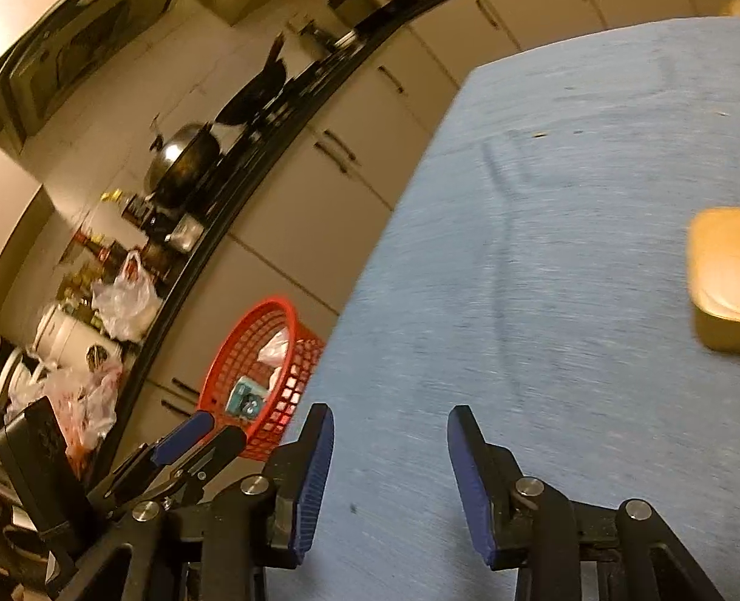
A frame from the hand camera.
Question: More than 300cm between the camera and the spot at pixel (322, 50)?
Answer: no

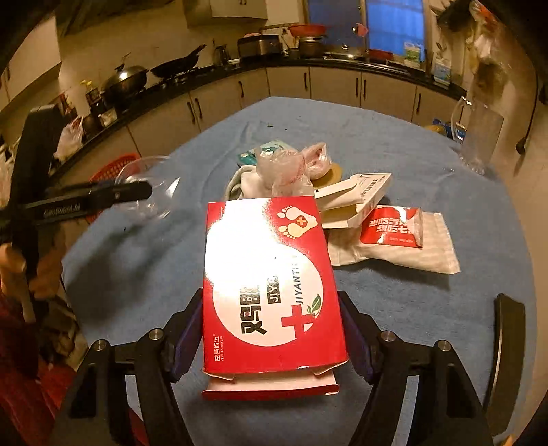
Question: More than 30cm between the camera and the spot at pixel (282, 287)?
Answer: no

